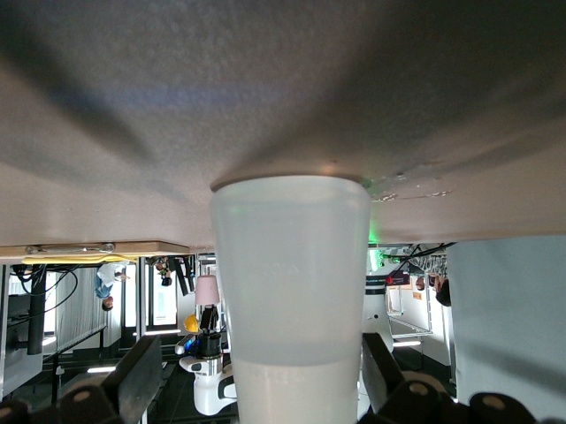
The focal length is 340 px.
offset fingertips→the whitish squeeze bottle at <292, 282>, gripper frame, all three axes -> 13 millimeters right, 39 millimeters up, 36 millimeters back
